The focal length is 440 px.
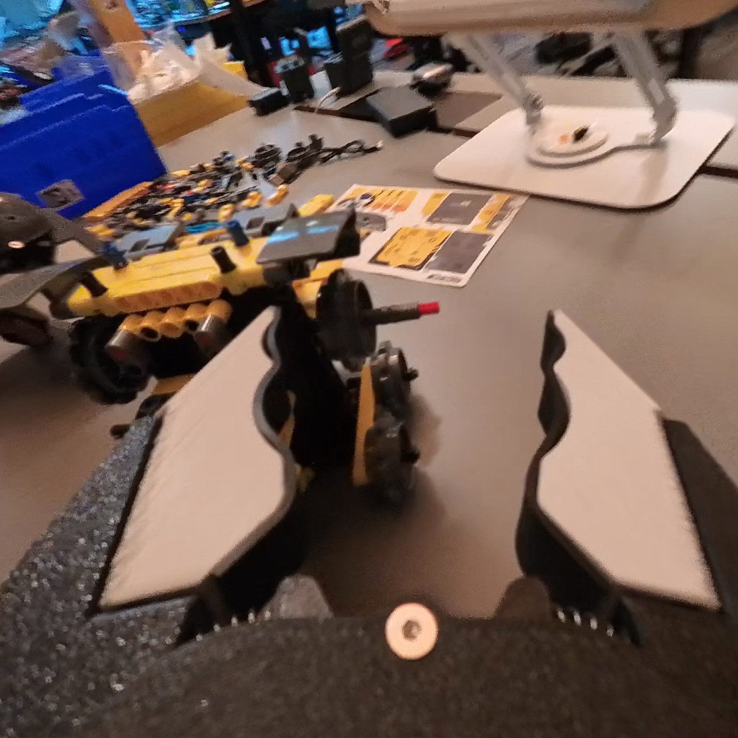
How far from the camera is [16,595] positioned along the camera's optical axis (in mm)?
67

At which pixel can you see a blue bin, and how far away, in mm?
(67, 149), 612 mm

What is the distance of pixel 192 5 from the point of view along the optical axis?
151.78 inches

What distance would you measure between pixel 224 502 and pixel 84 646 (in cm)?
2.3

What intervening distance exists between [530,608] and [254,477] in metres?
0.05

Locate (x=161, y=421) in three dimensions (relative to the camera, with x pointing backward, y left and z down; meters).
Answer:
(-0.094, 0.040, 0.010)

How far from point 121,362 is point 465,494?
149 mm

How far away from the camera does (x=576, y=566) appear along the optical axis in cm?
6.5

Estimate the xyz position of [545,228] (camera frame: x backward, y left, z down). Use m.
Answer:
(-0.313, -0.135, -0.106)

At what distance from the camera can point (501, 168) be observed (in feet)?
1.28

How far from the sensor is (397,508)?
0.676 ft

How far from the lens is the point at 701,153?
0.31 m

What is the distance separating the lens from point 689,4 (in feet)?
0.61

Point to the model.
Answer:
(180, 274)

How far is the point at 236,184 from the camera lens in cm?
57.1

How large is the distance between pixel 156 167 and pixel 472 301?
1.960ft

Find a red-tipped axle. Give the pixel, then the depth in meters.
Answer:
[402, 311], 0.169 meters
